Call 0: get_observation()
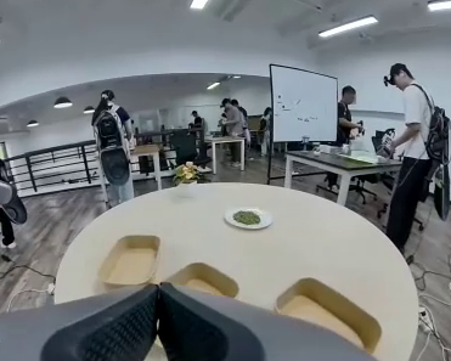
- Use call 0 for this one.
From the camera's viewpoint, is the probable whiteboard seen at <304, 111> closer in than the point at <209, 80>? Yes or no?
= Yes.
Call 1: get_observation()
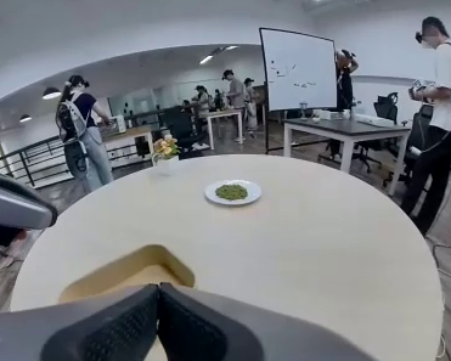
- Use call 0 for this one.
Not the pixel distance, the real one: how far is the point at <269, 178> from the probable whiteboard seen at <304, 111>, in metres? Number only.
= 0.99
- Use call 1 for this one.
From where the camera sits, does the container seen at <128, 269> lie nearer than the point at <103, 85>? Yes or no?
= Yes.
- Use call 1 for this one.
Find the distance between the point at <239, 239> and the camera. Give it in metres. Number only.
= 0.36
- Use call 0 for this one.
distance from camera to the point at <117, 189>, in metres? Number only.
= 2.12
